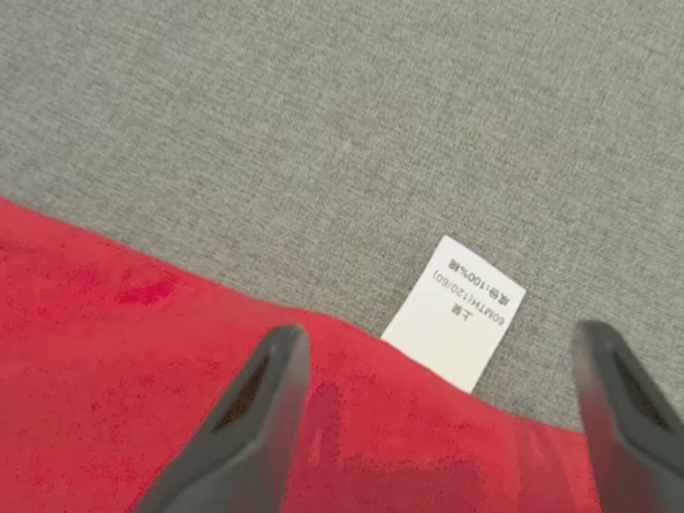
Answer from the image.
**Question:** Width of the white care label please. [cm]
**Answer:** 2.6 cm

**Question:** How far away from the viewer does the white care label sit? [cm]
**Answer:** 16.2 cm

